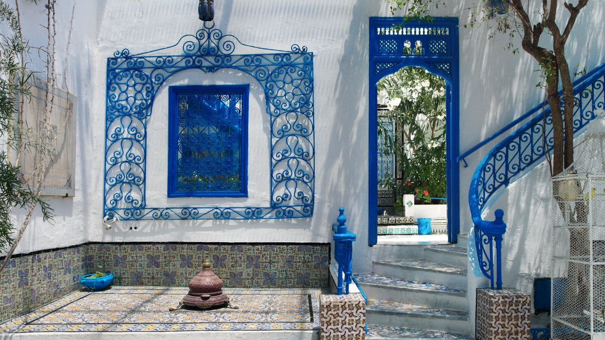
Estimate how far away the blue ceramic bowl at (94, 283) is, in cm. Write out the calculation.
Opposite edges: (79, 282), (112, 280)
Actual size ~ 37.5 cm
Apparent size = sqrt((112 - 79)**2 + (282 - 280)**2) = 33 px
Focal length ~ 530 px
Depth = focal length * actual size / apparent size = 530 * 37.5 / 33 = 602.3 cm
